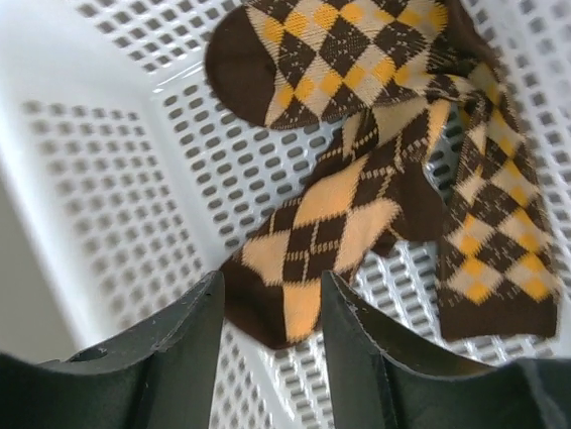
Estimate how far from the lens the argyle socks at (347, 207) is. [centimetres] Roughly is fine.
That's 22 cm.
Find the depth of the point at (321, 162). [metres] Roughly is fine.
0.24 m.
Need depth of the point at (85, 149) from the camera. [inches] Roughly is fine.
Maybe 8 in.
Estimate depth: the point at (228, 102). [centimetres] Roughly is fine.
It's 25 cm away.
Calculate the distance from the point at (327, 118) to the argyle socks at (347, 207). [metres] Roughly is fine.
About 0.05 m.
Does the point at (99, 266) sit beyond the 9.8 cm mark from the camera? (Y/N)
Y
